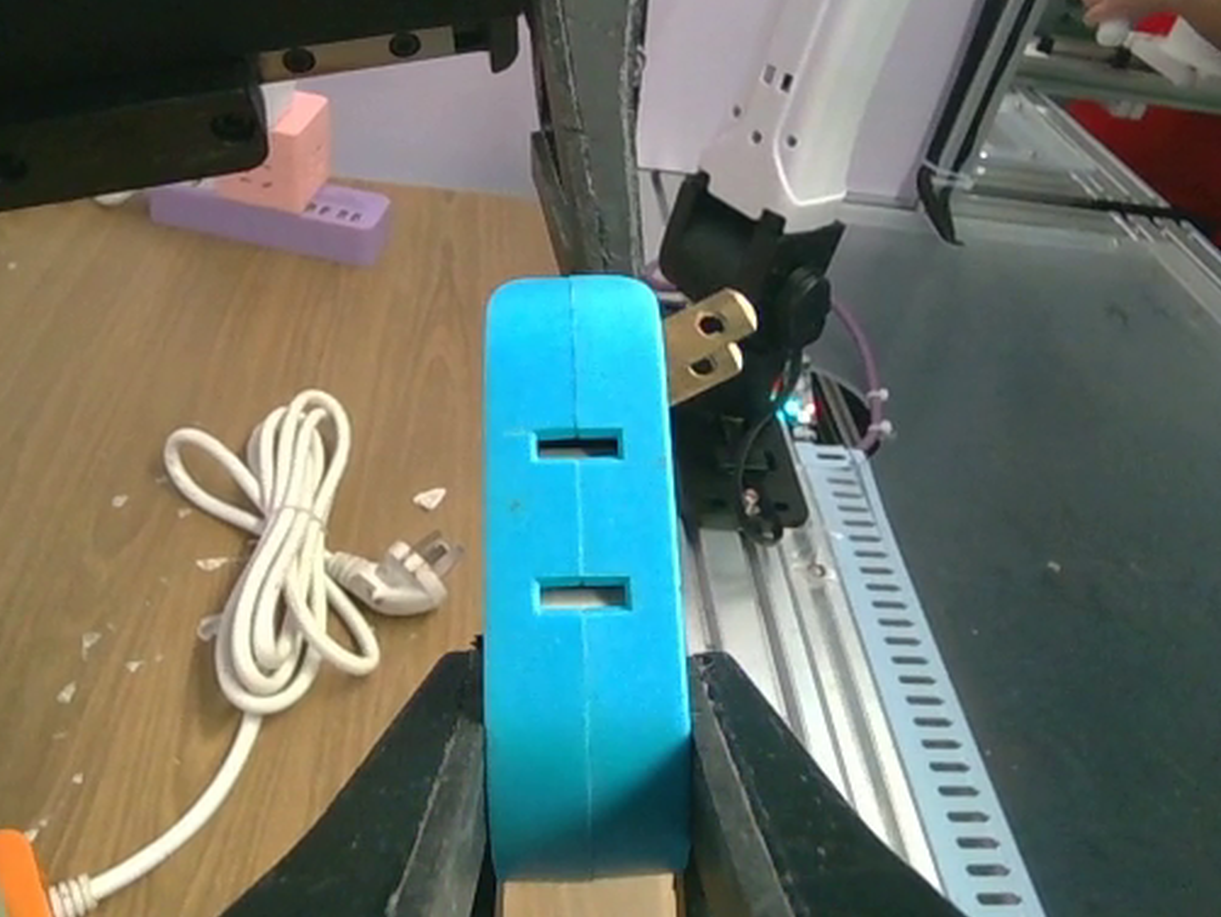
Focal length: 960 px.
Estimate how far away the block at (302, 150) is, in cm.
64.3
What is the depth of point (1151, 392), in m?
0.679
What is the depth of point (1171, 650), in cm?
49.1
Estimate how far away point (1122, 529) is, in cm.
56.0
